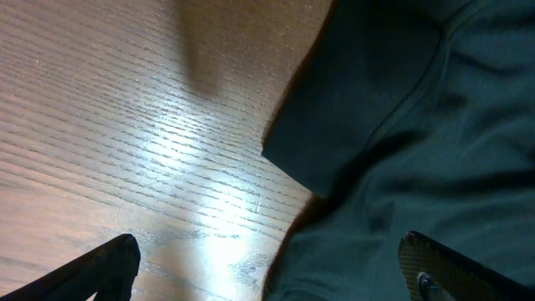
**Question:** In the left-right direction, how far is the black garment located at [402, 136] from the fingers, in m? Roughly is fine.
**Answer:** Right by 0.09 metres.

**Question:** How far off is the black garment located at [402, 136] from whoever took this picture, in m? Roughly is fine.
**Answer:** Roughly 0.19 metres.

